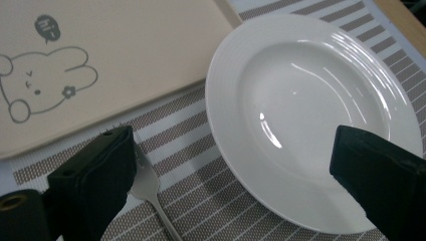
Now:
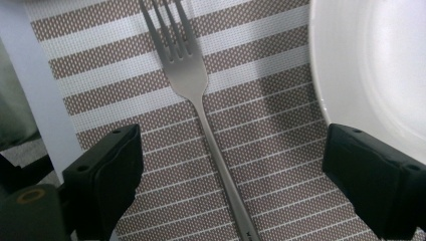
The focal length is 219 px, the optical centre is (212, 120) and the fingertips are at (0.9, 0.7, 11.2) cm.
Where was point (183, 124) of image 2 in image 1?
[145, 221]
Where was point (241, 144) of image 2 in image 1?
[196, 225]
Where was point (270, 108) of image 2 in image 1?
[210, 190]
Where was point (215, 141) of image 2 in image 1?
[175, 229]
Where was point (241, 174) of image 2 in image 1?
out of view
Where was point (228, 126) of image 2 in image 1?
[182, 212]
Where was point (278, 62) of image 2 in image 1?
[205, 157]
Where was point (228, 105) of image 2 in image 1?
[178, 196]
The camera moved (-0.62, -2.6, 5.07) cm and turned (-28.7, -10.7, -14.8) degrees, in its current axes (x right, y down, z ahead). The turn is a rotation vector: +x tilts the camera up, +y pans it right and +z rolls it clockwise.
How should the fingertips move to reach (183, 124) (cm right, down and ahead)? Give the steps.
Same point in image 1: (145, 221)
Lens distortion: small
Corrected for the turn = (145, 221) rotated by (28.7, 10.7, 14.8) degrees = (184, 91)
Shift in y = 91 - 124 = -33 px
Pixels from centre = 91 - 120 = -29 px
Depth = (focal length * move down - pixels from centre * move ahead) / shift = (219 * (-2.6) - (-29) * 5.07) / (-33) = (-569.4 - (-147.03)) / (-33) = -422.37 / (-33) = 12.8 cm
Right of the camera = (x - centre x) * depth / focal length = (183 - 212) * 12.8 / 219 = -1.7 cm
Down from the camera = (y - centre y) * depth / focal length = (124 - 120) * 12.8 / 219 = 0.2 cm
From the fingertips = (right, down, depth) - fingertips = (-1.7, 0.2, 12.8) - (0.9, 0.7, 11.2) = (-2.6, -0.5, 1.6) cm
Would the fingertips close on that exact spot? no
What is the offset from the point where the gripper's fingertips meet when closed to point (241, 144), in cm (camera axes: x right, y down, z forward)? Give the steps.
Same point in image 1: (196, 225)
Lens distortion: small
Corrected for the turn = (196, 225) rotated by (28.7, 10.7, 14.8) degrees = (227, 107)
Shift in y = 107 - 144 = -37 px
Pixels from centre = 107 - 120 = -13 px
Depth = (focal length * move down - pixels from centre * move ahead) / shift = (219 * (-2.6) - (-13) * 5.07) / (-37) = (-569.4 - (-65.91)) / (-37) = -503.49 / (-37) = 13.6 cm
Right of the camera = (x - centre x) * depth / focal length = (241 - 212) * 13.6 / 219 = 1.8 cm
Down from the camera = (y - centre y) * depth / focal length = (144 - 120) * 13.6 / 219 = 1.5 cm
From the fingertips = (right, down, depth) - fingertips = (1.8, 1.5, 13.6) - (0.9, 0.7, 11.2) = (0.9, 0.8, 2.4) cm
Would the fingertips close on that exact spot? no
